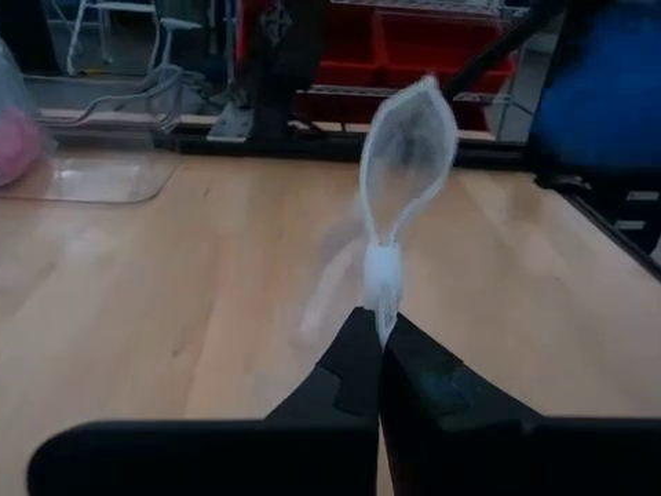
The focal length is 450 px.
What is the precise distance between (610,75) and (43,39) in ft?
14.81

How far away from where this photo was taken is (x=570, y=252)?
1.374 feet

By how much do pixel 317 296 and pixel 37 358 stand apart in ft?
0.60

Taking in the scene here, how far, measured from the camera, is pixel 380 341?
85 millimetres

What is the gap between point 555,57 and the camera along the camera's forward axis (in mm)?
537

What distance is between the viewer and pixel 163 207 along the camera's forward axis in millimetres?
441

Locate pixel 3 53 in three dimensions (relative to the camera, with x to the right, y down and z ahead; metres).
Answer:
(-0.354, -0.211, 0.483)

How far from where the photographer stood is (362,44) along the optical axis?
1.82 meters

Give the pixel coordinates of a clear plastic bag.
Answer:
(404, 152)

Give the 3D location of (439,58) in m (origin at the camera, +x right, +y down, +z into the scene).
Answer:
(0.468, -0.808, 1.897)

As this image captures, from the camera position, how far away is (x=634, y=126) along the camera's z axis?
1.868 feet

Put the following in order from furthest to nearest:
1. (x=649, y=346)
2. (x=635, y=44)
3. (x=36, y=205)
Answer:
(x=635, y=44), (x=36, y=205), (x=649, y=346)

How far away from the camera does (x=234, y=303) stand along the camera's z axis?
0.32 meters

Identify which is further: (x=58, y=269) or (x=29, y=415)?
(x=58, y=269)

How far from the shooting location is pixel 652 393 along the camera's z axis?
0.892 feet

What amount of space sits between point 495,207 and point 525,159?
151 millimetres

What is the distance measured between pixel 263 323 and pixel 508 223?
0.952ft

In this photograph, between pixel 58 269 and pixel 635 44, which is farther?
pixel 635 44
